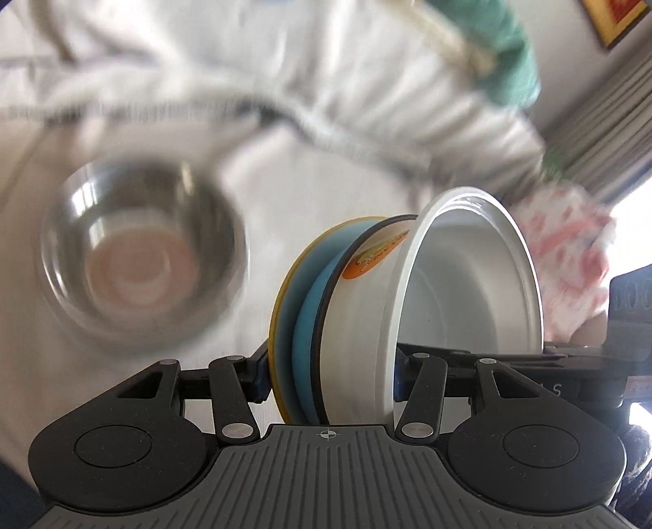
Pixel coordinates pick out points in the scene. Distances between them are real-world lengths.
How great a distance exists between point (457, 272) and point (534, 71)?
0.614 m

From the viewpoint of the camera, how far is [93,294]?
190 mm

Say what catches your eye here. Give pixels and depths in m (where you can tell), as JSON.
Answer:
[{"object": "blue plate", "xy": [306, 326]}, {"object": "steel bowl", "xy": [143, 261], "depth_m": 0.228}, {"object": "yellow-rimmed plate", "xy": [281, 318]}, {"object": "white bowl", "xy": [469, 293], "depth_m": 0.166}]

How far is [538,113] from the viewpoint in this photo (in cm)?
82.6

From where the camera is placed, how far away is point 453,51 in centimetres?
42.9

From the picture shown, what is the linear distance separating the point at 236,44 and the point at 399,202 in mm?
379

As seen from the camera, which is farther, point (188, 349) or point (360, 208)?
point (360, 208)

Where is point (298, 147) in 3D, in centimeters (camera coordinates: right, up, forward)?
(-4.0, 18.1, 42.9)

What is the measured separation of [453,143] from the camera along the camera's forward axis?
2.051ft

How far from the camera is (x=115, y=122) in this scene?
11.32 inches

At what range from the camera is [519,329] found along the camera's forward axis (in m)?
0.153

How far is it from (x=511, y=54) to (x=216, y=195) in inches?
22.33

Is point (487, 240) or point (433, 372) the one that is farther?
point (487, 240)

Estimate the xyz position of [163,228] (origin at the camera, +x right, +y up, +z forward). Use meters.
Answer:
(-0.147, 0.037, 0.248)

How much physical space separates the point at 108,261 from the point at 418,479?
262 mm

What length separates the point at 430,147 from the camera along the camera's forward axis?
24.71 inches

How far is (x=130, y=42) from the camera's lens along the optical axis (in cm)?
28.8

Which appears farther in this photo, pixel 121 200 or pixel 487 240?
pixel 121 200
